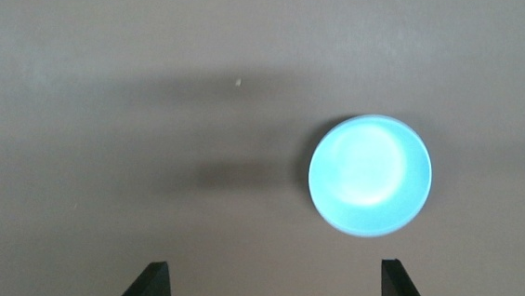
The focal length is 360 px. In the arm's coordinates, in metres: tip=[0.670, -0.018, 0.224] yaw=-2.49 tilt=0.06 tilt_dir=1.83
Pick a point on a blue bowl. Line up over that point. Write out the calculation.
Blue bowl: at (369, 176)
Where the gripper would land: (292, 155)
Gap right in the picture ≈ 0.084 m
Gap up in the picture ≈ -0.024 m
Picture right, in the arm's axes = (cos(yaw), sin(yaw)) = (cos(-2.49), sin(-2.49)) = (-0.795, -0.606)
Picture up, in the arm's axes = (-sin(yaw), cos(yaw)) = (0.606, -0.795)
Move = gap right × picture right + gap up × picture up = 0.084 × (-0.795, -0.606) + (-0.024) × (0.606, -0.795) = (-0.081, -0.032) m
Goal = tip + move = (0.670, -0.018) + (-0.081, -0.032) = (0.589, -0.050) m
Length of the move = √((-0.081)² + (-0.032)²) = 0.087 m
Lined up already (within 0.02 m)? 0.087 ≥ 0.02, so no
